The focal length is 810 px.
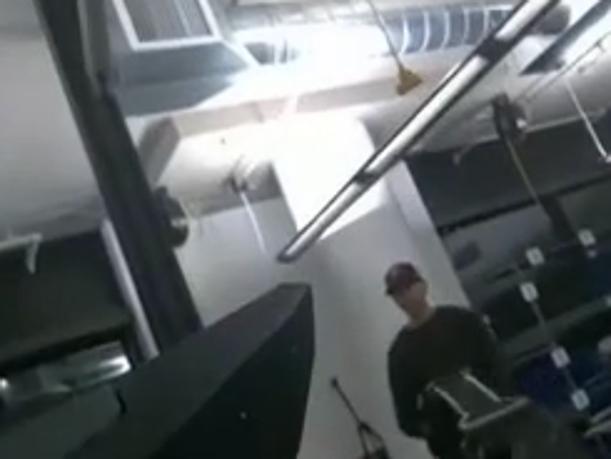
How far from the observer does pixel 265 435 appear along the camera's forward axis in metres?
0.090

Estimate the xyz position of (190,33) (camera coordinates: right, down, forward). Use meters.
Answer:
(-0.379, -0.667, 2.820)

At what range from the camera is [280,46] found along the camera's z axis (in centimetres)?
312.4

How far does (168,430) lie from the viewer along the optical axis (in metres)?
0.070

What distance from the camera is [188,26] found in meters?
2.832

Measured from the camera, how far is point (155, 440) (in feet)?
0.224

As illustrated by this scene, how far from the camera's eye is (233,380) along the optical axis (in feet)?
0.266

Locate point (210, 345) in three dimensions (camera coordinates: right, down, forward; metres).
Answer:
(-0.009, 0.012, 0.087)

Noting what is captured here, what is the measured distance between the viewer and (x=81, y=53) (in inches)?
32.07

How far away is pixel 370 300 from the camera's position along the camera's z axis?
4.791 meters

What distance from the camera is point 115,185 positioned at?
0.797 meters

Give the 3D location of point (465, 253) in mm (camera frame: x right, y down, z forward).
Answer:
(950, 142, 4741)
